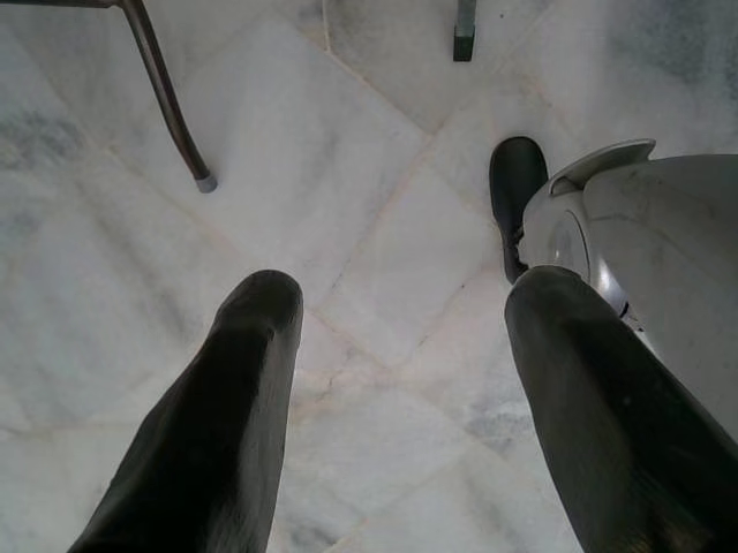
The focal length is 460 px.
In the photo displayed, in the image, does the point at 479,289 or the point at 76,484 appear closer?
the point at 479,289

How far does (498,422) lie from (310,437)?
282 mm

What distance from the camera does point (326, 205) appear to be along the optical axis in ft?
2.015

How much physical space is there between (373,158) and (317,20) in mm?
177

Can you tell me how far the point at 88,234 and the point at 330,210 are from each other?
36.4 cm

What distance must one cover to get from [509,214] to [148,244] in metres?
0.497

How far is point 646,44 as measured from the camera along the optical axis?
1.724ft

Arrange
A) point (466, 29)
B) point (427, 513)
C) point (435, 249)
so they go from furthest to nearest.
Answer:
point (427, 513) → point (435, 249) → point (466, 29)

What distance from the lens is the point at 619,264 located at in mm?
208

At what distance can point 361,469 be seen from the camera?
71.3cm

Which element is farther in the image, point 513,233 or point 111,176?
point 111,176

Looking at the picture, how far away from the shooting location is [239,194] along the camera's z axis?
0.624 meters

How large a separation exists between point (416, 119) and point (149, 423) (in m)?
0.554

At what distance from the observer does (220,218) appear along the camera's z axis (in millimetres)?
636

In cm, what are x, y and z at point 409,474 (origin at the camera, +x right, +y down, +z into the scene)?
(5.7, 29.6, 70.2)

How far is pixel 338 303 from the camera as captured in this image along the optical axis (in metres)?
0.647

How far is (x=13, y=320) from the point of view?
733mm

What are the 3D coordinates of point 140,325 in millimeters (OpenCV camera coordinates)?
(-352, 70, 699)

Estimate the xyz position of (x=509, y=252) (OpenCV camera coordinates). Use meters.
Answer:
(0.168, -0.032, 0.571)

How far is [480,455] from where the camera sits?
67.7 centimetres

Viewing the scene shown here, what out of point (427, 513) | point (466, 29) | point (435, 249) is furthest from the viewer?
point (427, 513)

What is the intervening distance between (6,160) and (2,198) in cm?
5.7

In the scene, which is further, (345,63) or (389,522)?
(389,522)
